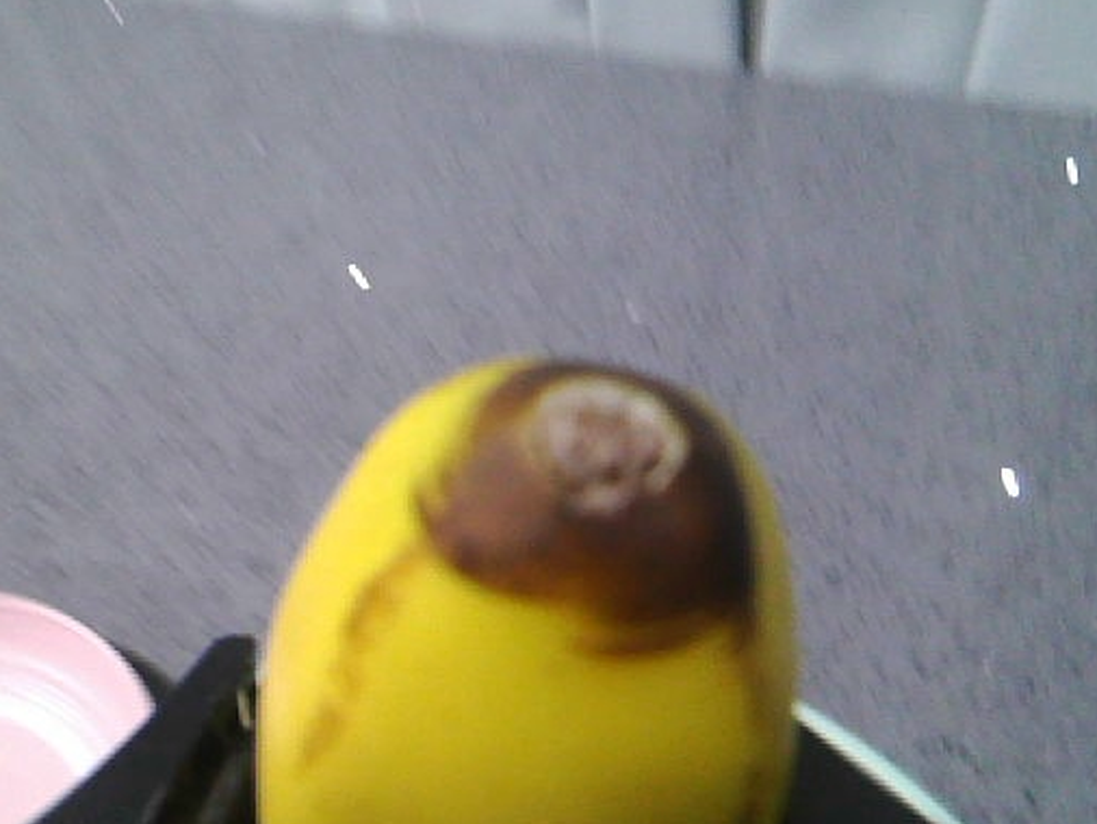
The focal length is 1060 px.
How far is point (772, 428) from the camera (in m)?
0.378
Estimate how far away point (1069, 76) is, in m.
0.471
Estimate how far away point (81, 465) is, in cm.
42.1
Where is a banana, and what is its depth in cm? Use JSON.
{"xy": [527, 725], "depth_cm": 6.5}
